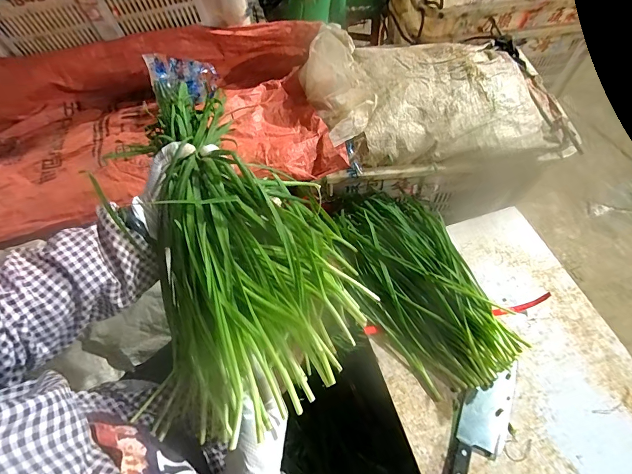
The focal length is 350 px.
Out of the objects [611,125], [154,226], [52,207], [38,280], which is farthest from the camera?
[611,125]

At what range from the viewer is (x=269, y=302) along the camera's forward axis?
0.406 meters

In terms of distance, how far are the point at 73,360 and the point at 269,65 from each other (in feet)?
2.625

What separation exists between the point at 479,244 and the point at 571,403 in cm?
30.5

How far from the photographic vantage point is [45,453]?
23.1 centimetres

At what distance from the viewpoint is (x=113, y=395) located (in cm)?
44.1

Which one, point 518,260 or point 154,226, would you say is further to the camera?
point 518,260

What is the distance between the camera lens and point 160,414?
438 millimetres

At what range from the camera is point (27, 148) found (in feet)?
2.560

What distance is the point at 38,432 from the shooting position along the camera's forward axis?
233mm

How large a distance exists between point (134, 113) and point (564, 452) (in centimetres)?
102.7

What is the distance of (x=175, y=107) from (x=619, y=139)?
153.0 centimetres

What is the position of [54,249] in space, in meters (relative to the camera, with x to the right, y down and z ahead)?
(-0.284, 0.014, 0.382)

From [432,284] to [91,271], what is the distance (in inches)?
19.98

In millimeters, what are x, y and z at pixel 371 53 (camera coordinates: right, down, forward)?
(149, -496, 949)

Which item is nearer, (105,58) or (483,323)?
(483,323)

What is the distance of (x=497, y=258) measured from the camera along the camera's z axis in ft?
2.295

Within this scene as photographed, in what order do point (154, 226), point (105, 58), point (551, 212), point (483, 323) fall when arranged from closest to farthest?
point (154, 226) → point (483, 323) → point (105, 58) → point (551, 212)

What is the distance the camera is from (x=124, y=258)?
1.337ft

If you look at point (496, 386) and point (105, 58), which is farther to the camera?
point (105, 58)

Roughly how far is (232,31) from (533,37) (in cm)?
92.7

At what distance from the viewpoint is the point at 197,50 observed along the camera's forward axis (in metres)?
0.837

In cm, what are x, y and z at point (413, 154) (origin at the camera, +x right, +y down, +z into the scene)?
(21.3, -17.9, 76.7)
